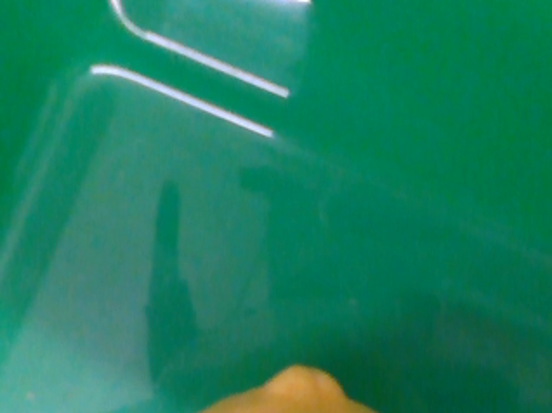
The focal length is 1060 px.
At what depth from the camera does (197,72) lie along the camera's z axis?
0.174 m

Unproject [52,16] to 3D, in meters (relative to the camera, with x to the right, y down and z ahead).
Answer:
(-0.034, -0.029, 0.166)

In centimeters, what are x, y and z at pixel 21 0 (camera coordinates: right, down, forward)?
(-3.7, -3.0, 15.8)

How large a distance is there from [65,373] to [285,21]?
0.068 meters

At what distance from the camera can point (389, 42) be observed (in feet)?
0.551

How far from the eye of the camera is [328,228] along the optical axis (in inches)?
6.79

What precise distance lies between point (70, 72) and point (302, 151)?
4.0 centimetres

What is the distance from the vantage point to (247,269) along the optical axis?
0.569 feet

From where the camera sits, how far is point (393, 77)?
17.0 cm

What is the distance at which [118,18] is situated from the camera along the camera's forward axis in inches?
6.82

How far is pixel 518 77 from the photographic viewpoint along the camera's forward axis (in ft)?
0.546

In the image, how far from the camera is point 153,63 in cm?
17.4

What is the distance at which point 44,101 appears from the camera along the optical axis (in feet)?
0.572

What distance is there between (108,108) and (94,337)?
3.8cm

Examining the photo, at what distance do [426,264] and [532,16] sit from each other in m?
0.041

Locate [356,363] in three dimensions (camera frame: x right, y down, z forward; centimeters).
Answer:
(1.3, 2.6, 17.2)

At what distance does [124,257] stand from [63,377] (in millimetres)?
23
